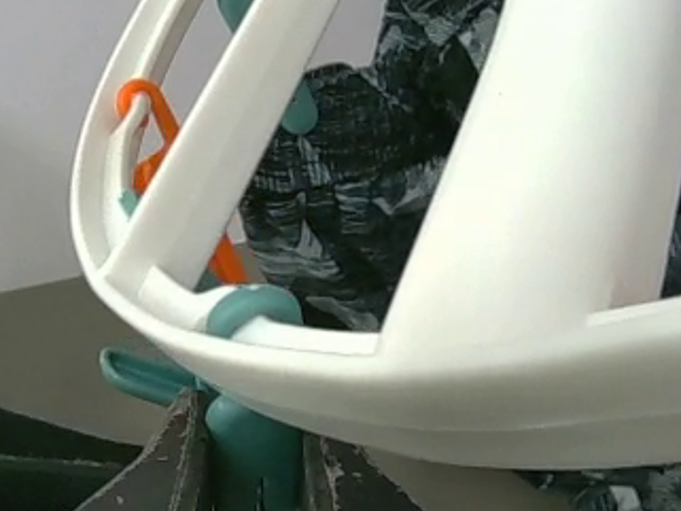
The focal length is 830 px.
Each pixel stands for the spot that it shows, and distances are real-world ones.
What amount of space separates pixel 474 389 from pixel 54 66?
0.741m

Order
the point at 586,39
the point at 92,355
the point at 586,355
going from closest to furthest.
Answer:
the point at 586,355 → the point at 586,39 → the point at 92,355

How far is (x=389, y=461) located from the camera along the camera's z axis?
0.612 metres

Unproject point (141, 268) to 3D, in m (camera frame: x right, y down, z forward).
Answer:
(-0.034, 0.002, 0.140)

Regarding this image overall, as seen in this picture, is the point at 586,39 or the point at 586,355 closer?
the point at 586,355

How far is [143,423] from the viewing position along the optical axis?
0.749 metres

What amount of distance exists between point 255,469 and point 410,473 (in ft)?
1.621

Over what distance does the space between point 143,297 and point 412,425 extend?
0.056m

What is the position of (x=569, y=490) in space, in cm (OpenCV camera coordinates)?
(14.6, 15.1, 53.5)

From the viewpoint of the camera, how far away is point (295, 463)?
0.125 m

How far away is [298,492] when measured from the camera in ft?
0.417

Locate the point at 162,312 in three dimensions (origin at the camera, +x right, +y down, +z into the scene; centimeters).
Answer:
(-2.7, 0.9, 12.6)

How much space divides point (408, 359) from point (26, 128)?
0.800 metres

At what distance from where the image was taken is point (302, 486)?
0.120 meters

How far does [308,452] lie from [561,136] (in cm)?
5.2

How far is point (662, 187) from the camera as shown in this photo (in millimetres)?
102

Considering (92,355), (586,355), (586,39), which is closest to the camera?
(586,355)

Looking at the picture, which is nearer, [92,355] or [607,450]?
[607,450]

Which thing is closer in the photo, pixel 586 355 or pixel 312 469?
pixel 586 355

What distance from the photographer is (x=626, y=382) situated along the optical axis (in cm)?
8.2

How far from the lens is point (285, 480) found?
0.126m

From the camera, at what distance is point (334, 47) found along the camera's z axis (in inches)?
27.25
